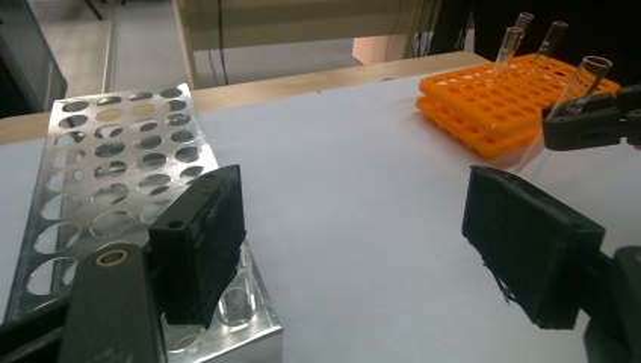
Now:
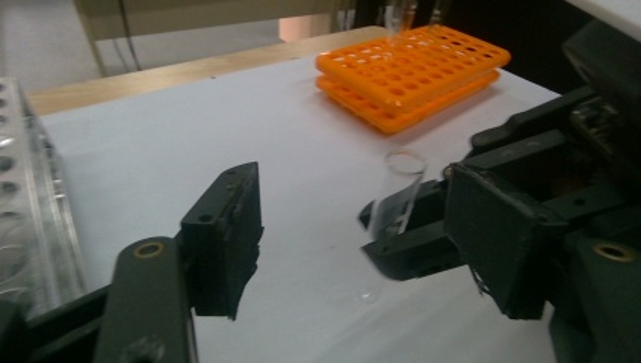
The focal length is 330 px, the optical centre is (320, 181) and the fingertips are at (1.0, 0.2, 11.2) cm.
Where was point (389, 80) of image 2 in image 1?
[493, 106]
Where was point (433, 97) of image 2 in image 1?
[536, 125]
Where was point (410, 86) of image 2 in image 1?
[514, 114]
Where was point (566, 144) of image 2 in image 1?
out of view
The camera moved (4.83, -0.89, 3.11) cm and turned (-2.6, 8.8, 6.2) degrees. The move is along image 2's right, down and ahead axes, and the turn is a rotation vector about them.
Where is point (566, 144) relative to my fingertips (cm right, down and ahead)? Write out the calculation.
In image 1: out of view, so can't triangulate
Depth by eye ≈ 13.4 cm
Right of the camera = (x - centre x) × depth / focal length = (566 - 320) × 13.4 / 330 = 10.0 cm
Down from the camera = (y - centre y) × depth / focal length = (144 - 181) × 13.4 / 330 = -1.5 cm
Offset = (right, down, depth) - fingertips = (10.0, -1.5, 13.4) - (1.0, 0.2, 11.2) = (9.0, -1.7, 2.2) cm
Between the fingers? no
